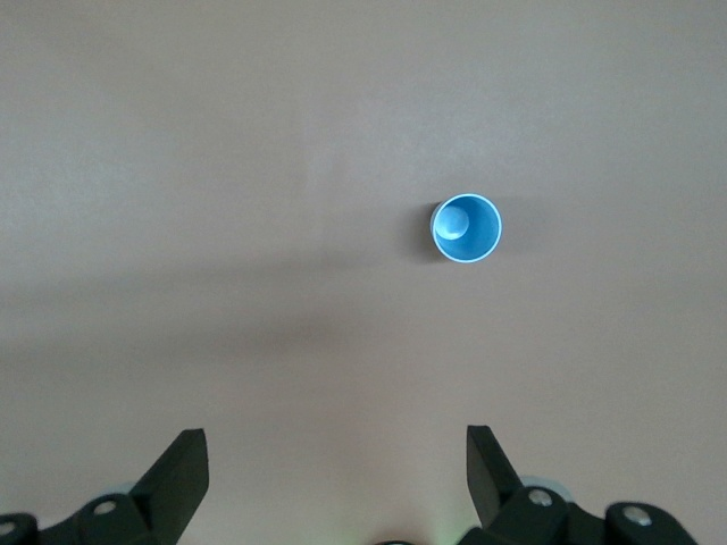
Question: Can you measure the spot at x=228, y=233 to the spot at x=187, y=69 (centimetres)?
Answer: 21.7

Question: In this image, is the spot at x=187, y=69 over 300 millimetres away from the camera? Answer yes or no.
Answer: Yes.

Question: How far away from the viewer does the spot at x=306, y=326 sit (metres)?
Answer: 0.632

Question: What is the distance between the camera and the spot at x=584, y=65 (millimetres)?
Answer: 557

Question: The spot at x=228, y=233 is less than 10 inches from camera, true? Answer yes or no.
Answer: No.

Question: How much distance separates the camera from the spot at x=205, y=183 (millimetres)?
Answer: 594

